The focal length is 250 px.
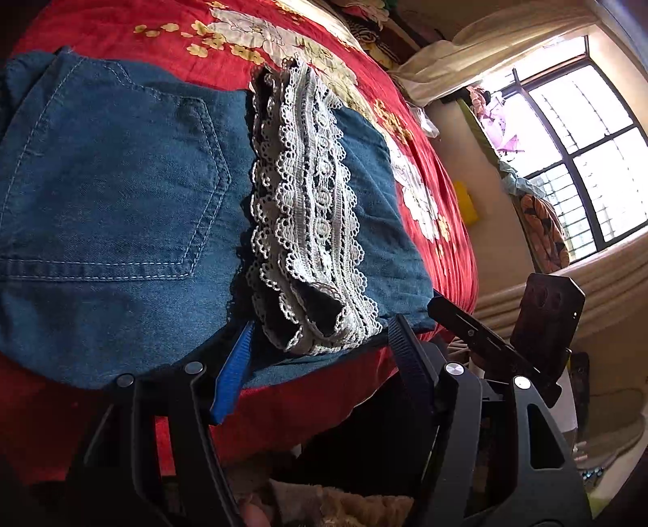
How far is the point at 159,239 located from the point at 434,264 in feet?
1.007

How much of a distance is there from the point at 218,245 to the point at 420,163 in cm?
39.9

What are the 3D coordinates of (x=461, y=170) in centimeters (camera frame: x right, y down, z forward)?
(96.6, -62.4, 148.7)

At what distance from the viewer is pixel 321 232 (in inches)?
5.55

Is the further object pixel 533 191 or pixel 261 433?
pixel 533 191

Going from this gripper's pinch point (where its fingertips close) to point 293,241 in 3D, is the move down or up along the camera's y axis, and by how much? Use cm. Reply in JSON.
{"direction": "up", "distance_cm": 4.4}

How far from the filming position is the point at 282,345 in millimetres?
109

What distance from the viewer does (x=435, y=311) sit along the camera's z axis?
0.170m

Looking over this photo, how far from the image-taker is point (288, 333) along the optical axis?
11.3 centimetres

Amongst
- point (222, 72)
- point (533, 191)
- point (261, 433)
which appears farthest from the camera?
point (533, 191)

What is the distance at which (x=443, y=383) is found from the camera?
7.0cm

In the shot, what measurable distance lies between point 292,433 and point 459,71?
205.4 cm

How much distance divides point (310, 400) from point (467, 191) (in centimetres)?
173.8

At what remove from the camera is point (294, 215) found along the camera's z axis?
0.128 m

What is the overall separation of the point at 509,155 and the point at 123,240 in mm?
2584

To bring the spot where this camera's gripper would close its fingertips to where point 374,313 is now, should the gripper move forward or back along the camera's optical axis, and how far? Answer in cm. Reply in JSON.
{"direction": "forward", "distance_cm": 2.3}

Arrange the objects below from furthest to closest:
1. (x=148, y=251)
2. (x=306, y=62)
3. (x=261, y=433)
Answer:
1. (x=306, y=62)
2. (x=261, y=433)
3. (x=148, y=251)

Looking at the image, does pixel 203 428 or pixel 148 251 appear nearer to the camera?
pixel 203 428

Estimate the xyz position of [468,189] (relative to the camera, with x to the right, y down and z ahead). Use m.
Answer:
(0.990, -0.480, 1.456)

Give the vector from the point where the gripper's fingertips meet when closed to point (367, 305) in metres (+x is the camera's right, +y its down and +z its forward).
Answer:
(0.028, -0.006, 0.020)

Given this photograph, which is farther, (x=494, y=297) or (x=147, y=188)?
(x=494, y=297)

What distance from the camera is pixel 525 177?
1.617 meters

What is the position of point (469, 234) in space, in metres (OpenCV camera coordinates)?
(0.967, -0.162, 1.450)

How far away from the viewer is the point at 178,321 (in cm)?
8.0

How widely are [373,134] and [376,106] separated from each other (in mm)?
233

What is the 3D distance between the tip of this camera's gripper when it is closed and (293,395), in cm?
5.1

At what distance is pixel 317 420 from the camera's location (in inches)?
5.86
